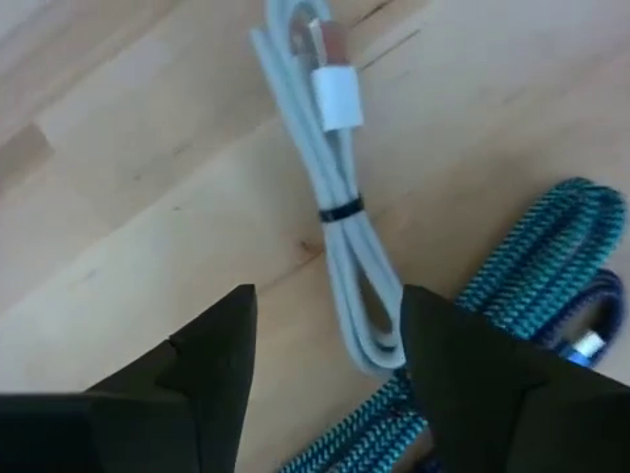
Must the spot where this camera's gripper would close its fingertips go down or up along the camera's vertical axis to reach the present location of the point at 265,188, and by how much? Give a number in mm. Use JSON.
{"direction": "up", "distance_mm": 34}

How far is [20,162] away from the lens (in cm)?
13.9

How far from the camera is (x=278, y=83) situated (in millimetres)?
122

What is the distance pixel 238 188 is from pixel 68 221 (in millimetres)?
59

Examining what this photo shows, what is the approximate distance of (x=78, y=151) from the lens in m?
0.14

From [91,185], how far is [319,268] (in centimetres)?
8.1

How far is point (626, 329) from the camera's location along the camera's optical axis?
0.479 ft

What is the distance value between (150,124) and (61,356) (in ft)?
0.29

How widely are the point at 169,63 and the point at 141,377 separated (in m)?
0.11

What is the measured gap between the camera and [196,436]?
5.9cm

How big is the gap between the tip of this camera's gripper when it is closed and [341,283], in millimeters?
22

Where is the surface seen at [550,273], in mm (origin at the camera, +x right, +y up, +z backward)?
(67, -11, -124)

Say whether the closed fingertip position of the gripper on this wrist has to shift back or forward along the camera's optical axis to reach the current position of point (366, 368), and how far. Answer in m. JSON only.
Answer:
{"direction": "forward", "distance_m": 0.025}

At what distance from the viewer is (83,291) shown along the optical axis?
144 mm

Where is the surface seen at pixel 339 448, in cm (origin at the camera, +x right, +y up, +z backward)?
(0.7, -6.7, -13.5)

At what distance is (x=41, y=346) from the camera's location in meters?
0.15

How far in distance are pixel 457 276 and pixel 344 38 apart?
83 mm

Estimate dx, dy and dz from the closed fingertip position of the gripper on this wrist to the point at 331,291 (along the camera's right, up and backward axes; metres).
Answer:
(0.000, 0.000, -0.033)

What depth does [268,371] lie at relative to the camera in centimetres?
14.6

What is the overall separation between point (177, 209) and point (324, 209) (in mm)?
51

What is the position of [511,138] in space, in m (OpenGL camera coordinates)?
(0.062, 0.031, -0.139)

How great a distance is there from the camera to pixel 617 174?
140 mm
